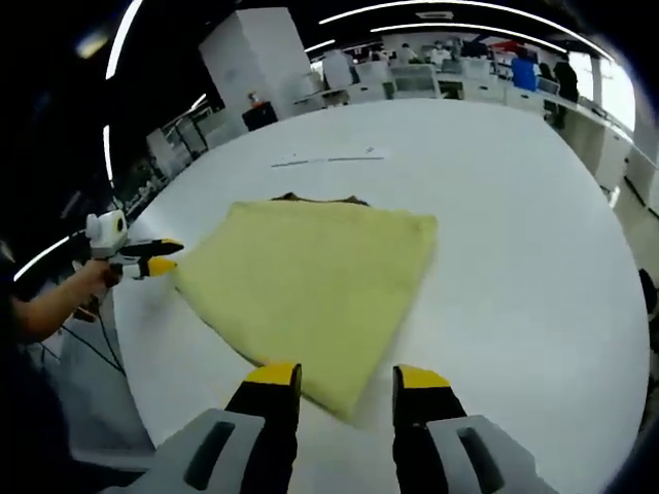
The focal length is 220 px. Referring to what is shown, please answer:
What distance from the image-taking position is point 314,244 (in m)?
0.240

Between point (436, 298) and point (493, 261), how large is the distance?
7.0 centimetres

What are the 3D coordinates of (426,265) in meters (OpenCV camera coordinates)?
(0.078, 0.000, 0.189)

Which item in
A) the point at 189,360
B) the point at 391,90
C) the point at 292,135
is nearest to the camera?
the point at 189,360

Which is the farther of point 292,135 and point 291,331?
point 292,135

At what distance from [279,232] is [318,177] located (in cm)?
14.4

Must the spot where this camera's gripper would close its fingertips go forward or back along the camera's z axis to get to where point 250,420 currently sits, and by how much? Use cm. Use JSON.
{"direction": "back", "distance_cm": 7.1}

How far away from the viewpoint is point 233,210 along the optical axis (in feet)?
1.204

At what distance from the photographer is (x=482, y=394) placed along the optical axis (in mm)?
108

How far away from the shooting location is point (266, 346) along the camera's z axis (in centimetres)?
17.6

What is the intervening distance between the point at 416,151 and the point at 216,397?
1.476 ft

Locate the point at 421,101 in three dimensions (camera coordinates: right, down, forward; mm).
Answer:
(291, -599, 593)

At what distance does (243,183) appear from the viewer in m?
0.470

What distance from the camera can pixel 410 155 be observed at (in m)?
0.325

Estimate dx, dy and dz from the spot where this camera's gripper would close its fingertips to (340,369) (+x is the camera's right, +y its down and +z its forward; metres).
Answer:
(-0.012, 0.022, 0.020)

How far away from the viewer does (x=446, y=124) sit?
0.399 meters

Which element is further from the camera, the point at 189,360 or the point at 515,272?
the point at 189,360

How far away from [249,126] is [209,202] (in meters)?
2.430

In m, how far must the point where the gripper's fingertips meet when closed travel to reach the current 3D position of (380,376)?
0.033

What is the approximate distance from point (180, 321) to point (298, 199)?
0.256 m

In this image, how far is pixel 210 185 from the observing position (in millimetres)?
591

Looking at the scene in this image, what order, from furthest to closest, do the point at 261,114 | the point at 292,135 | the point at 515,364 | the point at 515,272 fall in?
the point at 261,114 > the point at 292,135 > the point at 515,272 > the point at 515,364

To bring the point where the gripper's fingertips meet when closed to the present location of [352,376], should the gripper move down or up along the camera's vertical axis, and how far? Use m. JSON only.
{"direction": "down", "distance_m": 0.025}

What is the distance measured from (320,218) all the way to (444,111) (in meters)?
0.546

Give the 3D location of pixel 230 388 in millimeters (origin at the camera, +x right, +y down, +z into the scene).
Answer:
(-105, 116, 161)

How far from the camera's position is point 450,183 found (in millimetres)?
253

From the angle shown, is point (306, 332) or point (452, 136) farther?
point (452, 136)
